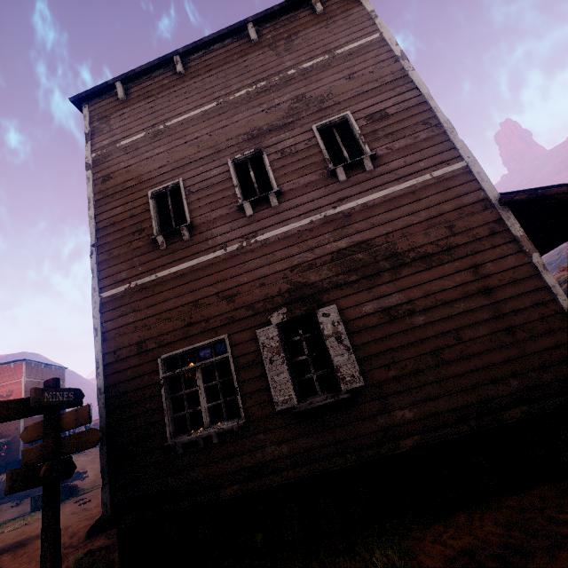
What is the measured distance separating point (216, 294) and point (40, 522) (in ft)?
48.3

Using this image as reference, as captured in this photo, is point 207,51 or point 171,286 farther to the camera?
point 207,51

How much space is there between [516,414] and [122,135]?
9980mm

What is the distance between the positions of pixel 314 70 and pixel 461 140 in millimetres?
3769

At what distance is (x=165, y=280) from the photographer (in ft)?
19.1

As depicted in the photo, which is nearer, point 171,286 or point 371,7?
point 171,286

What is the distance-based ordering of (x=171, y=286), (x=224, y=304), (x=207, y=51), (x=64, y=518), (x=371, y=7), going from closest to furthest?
(x=224, y=304) < (x=171, y=286) < (x=371, y=7) < (x=207, y=51) < (x=64, y=518)

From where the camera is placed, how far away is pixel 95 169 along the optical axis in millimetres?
7254

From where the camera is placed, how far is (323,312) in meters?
4.93

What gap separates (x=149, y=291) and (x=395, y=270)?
4.81m

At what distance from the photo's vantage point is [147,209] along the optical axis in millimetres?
6496

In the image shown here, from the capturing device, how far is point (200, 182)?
6434mm

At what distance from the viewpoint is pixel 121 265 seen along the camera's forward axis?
619 centimetres

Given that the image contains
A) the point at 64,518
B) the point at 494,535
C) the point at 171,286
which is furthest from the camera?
the point at 64,518

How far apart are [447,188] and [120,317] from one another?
22.4 ft

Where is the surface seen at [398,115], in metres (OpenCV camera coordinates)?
(2.36, -3.49, 5.89)

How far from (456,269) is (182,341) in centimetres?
503

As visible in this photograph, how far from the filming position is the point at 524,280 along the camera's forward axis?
177 inches

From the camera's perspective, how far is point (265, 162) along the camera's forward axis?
6203 mm

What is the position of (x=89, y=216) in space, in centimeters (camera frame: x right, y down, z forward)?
(-464, -162, 677)

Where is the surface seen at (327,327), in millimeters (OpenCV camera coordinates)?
(749, 734, 4840)

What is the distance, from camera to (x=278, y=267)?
5418 millimetres

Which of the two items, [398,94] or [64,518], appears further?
[64,518]
